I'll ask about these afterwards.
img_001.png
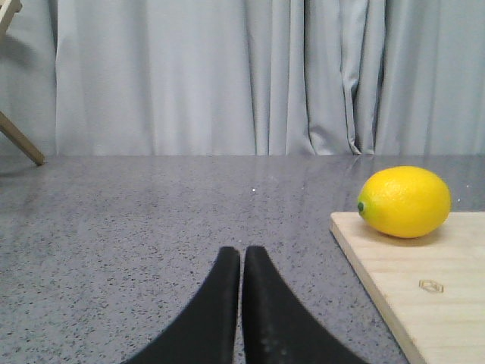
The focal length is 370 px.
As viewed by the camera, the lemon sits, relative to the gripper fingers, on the right.
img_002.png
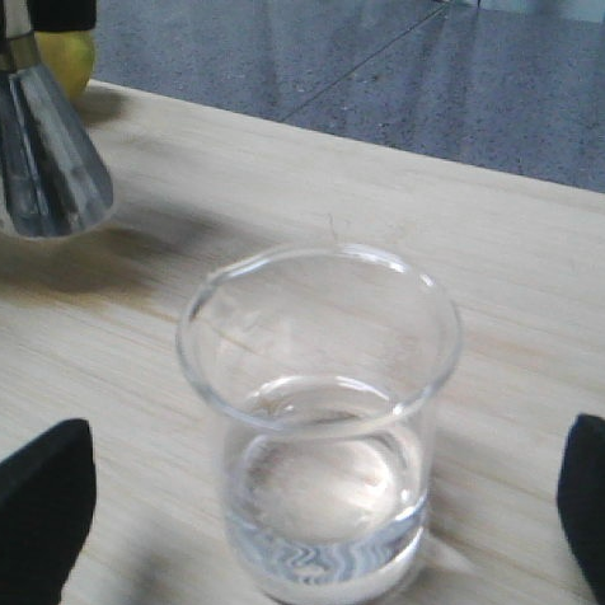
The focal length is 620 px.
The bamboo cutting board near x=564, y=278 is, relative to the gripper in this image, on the right.
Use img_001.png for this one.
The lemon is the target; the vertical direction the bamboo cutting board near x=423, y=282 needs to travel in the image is up.
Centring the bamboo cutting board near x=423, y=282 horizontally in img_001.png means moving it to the left.
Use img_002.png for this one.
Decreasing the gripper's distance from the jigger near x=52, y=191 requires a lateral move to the left.
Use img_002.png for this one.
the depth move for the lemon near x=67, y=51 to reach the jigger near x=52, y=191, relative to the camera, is closer
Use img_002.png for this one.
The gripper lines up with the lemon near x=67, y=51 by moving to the left.
